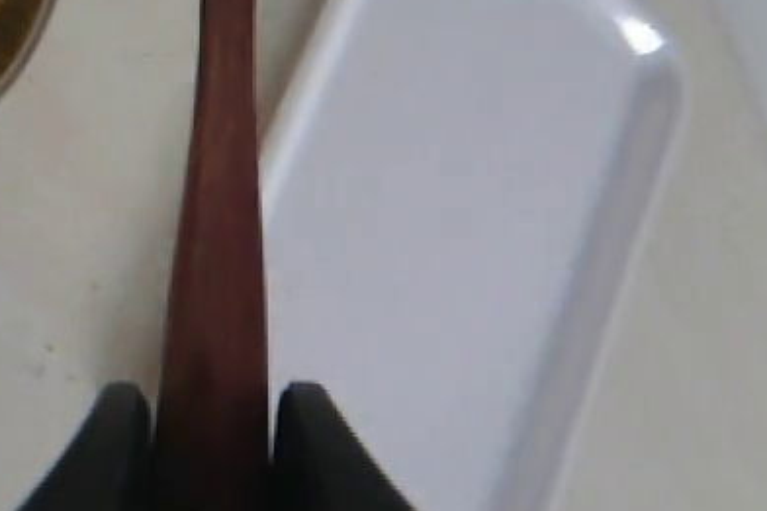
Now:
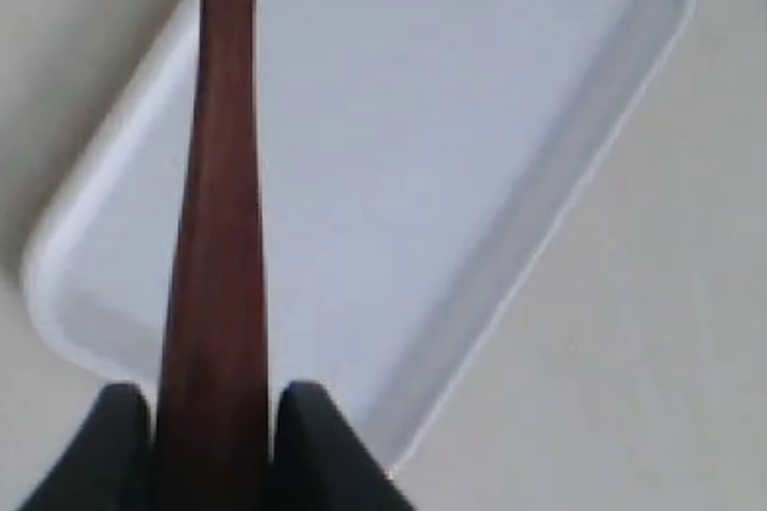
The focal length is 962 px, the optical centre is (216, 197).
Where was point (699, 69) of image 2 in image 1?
[702, 156]
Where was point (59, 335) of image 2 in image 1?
hidden
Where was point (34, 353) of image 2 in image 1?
out of view
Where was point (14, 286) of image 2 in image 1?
hidden
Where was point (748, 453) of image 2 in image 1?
out of view
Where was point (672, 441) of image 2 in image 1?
out of view
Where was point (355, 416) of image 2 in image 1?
out of view
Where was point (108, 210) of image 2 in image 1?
hidden
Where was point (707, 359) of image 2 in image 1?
out of view
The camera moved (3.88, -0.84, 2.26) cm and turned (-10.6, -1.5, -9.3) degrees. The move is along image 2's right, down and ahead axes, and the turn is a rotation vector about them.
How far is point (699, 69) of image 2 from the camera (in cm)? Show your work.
Match in image 1: (702, 156)
Lens distortion: small
Without the rotation = (702, 156) rotated by (10.6, 1.5, 9.3) degrees = (758, 58)
Shift in x = 758 - 699 = 59 px
Pixels from centre = 758 - 216 = 542 px
Depth = (focal length × move right - pixels from centre × move ahead) / shift = (962 × 3.88 - 542 × 2.26) / 59 = (3732.56 - 1224.92) / 59 = 2507.64 / 59 = 42.5 cm
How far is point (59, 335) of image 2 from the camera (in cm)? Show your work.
Match in image 1: hidden, so can't triangulate
Estimated depth ≈ 29.6 cm
